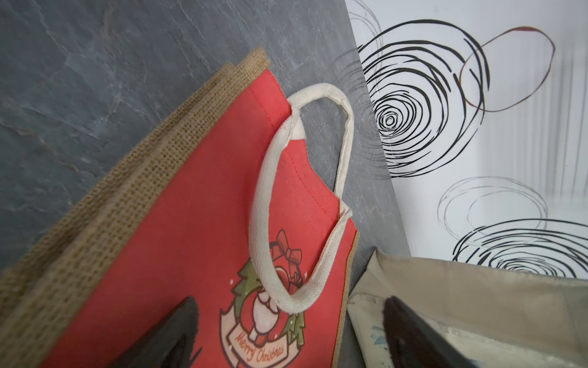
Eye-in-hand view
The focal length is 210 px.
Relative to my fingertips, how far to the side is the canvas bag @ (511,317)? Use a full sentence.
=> Seen from the wrist camera, the canvas bag @ (511,317) is offset from the fingertips by 10.1 inches to the right.
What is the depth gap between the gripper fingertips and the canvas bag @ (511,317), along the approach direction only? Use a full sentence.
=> The axial distance from the jaws to the canvas bag @ (511,317) is 3.4 inches.
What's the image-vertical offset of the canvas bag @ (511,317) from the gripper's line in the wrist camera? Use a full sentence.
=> In the gripper's own frame, the canvas bag @ (511,317)'s up/down displacement from the approach line is 5.8 inches down.
